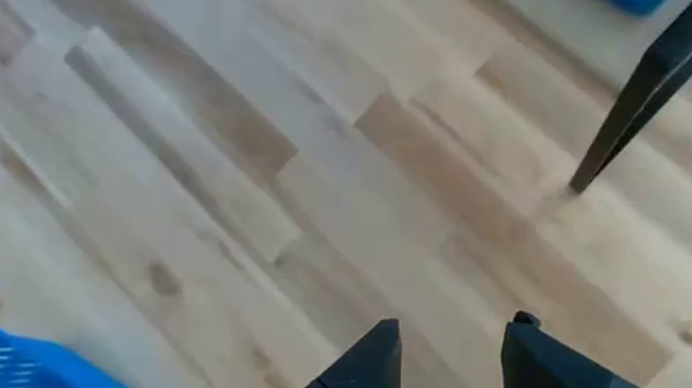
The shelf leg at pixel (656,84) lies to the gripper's right.
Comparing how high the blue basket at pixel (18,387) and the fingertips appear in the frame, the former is lower.
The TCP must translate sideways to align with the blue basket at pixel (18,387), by 32.6 centimetres to the left.
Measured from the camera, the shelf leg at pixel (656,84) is 17.8 centimetres away.
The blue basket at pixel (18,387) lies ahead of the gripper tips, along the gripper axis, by 21.5 centimetres.
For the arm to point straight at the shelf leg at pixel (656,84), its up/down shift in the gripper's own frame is 5.5 centimetres up.
